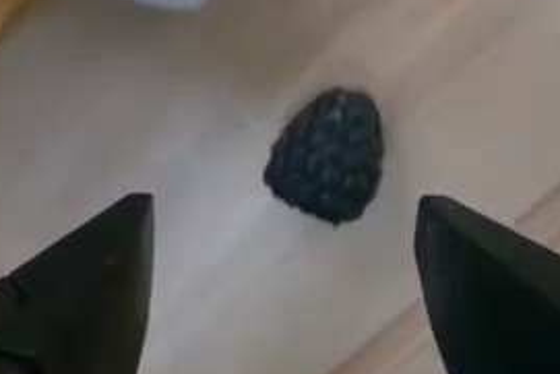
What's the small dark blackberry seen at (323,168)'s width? The width across the small dark blackberry seen at (323,168) works out to 0.021 m.
